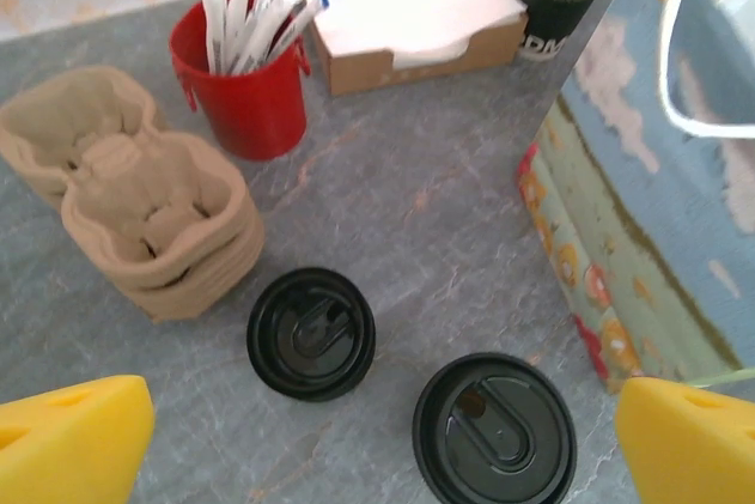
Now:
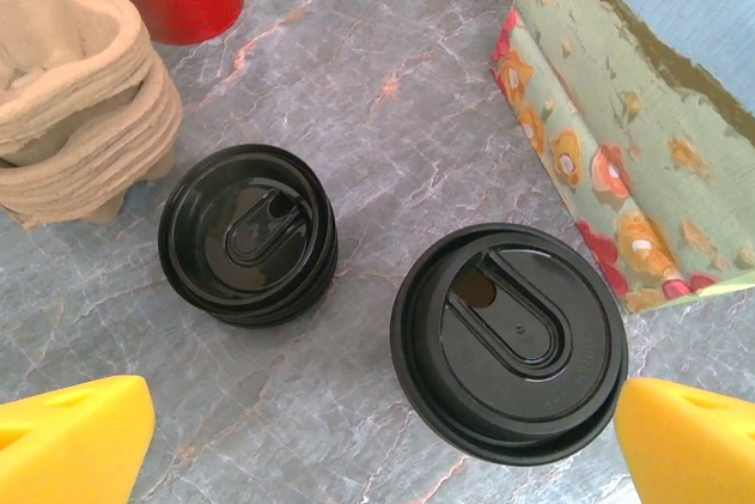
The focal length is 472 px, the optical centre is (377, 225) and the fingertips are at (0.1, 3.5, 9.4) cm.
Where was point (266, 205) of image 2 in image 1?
[324, 310]
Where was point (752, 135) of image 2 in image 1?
[677, 291]
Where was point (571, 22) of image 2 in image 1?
[573, 170]
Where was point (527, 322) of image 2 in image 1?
[505, 430]
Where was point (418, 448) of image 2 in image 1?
[430, 502]
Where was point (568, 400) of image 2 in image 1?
[529, 489]
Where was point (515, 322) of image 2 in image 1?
[497, 430]
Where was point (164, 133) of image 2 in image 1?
[253, 255]
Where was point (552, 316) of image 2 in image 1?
[522, 427]
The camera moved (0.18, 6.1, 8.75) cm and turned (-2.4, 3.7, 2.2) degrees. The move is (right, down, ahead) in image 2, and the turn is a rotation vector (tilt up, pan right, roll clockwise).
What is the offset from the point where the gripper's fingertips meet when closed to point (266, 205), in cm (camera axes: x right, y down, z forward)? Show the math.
In image 1: (324, 310)
Lens distortion: small
Without the rotation = (324, 310) rotated by (2.4, -3.7, -2.2) degrees = (296, 293)
Disparity in y = 293 - 205 = 88 px
Pixels from centre = 293 - 225 = 68 px
Depth = (focal length * move down - pixels from centre * move ahead) / disparity = (472 * 6.1 - 68 * 8.75) / 88 = (2879.2 - 595) / 88 = 2284.2 / 88 = 26.0 cm
Right of the camera = (x - centre x) * depth / focal length = (266 - 377) * 26.0 / 472 = -6.1 cm
Down from the camera = (y - centre y) * depth / focal length = (205 - 225) * 26.0 / 472 = -1.1 cm
From the fingertips = (right, down, depth) - fingertips = (-6.1, -1.1, 26.0) - (0.1, 3.5, 9.4) = (-6.2, -4.6, 16.6) cm
Would closing now pinch that exact spot? no
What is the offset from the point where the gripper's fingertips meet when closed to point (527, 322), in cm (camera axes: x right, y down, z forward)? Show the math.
In image 1: (505, 430)
Lens distortion: small
Without the rotation = (505, 430) rotated by (2.4, -3.7, -2.2) degrees = (478, 400)
Disparity in y = 400 - 322 = 78 px
Pixels from centre = 400 - 225 = 175 px
Depth = (focal length * move down - pixels from centre * move ahead) / disparity = (472 * 6.1 - 175 * 8.75) / 78 = (2879.2 - 1531.25) / 78 = 1347.95 / 78 = 17.3 cm
Right of the camera = (x - centre x) * depth / focal length = (527 - 377) * 17.3 / 472 = 5.5 cm
Down from the camera = (y - centre y) * depth / focal length = (322 - 225) * 17.3 / 472 = 3.6 cm
From the fingertips = (right, down, depth) - fingertips = (5.5, 3.6, 17.3) - (0.1, 3.5, 9.4) = (5.4, 0.1, 7.9) cm
Would closing now pinch that exact spot? no
